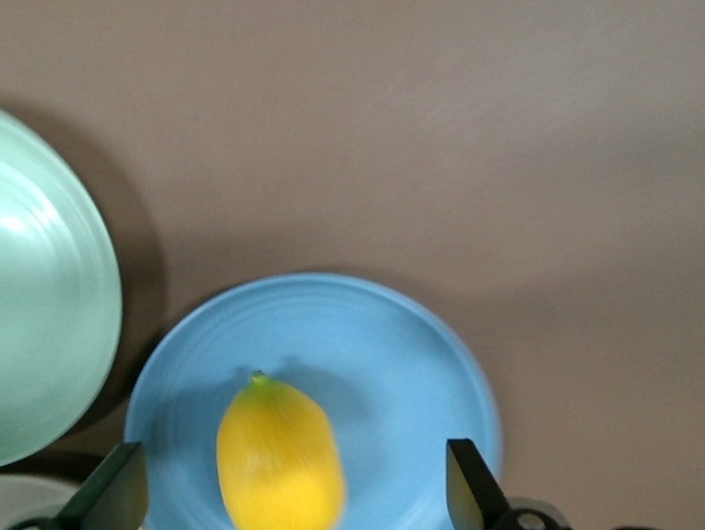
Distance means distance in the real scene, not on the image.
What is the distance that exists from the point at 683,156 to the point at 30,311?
37.2 cm

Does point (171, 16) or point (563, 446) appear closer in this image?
point (171, 16)

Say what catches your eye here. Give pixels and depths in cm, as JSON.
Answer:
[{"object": "blue plate", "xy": [422, 364], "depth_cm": 28.7}, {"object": "yellow lemon", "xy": [278, 466], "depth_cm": 23.4}]

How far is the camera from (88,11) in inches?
10.33

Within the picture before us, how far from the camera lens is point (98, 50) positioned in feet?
0.872

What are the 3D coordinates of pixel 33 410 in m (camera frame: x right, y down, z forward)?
(-0.180, 0.083, 0.279)

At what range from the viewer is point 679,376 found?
1.005ft

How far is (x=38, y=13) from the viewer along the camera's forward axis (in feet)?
0.859

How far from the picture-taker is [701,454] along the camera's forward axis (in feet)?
1.033

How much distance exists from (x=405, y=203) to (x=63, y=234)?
0.187 metres

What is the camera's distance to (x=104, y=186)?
0.912 ft

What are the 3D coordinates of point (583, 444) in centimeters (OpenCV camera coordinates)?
(13.9, 10.9, 31.2)

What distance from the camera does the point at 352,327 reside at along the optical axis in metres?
0.282

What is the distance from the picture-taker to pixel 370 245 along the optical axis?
11.34 inches

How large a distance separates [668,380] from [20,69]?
40.8 centimetres

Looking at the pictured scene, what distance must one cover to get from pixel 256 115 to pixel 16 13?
138 mm

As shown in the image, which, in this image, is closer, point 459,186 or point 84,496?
point 84,496

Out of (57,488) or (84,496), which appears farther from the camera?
(57,488)
